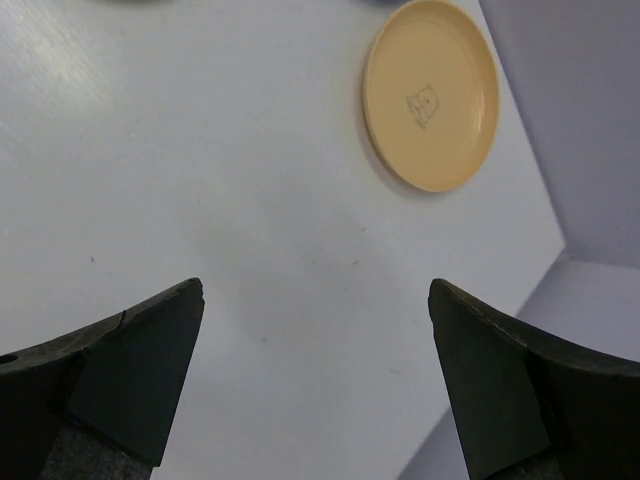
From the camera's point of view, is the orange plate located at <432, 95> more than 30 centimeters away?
Yes
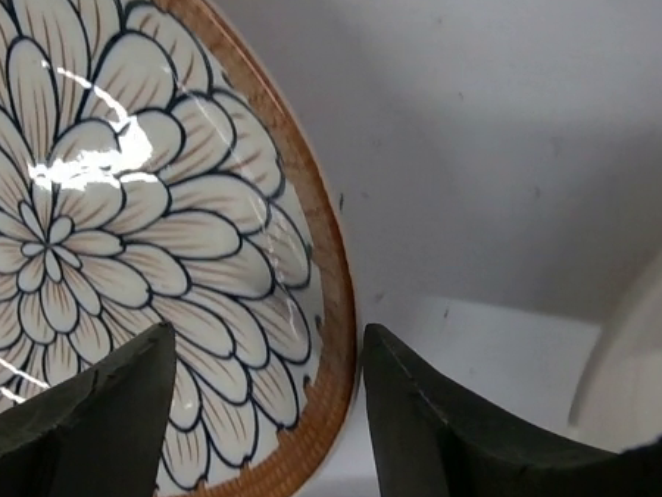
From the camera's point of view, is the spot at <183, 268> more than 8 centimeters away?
Yes
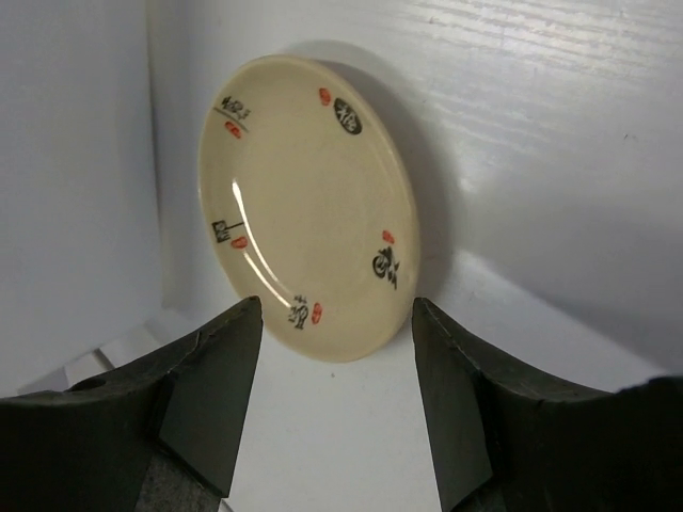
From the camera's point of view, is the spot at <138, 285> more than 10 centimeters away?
Yes
